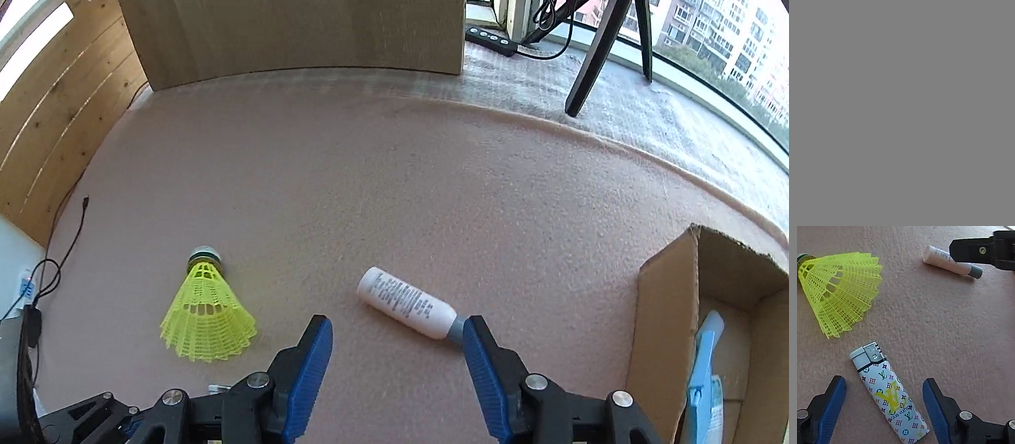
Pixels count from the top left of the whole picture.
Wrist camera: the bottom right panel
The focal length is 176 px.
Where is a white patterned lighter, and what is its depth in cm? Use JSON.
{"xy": [889, 396], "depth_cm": 11.7}
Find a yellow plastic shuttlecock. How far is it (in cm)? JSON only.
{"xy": [837, 287], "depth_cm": 14.0}
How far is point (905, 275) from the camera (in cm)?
16.6
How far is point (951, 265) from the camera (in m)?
0.169
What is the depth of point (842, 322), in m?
0.136
